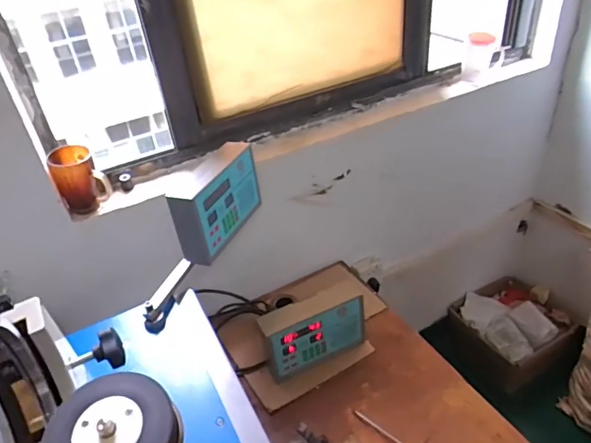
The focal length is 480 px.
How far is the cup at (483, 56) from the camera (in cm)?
128.6
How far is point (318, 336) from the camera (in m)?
1.014
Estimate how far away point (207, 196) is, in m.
0.920
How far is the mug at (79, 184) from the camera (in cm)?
94.0
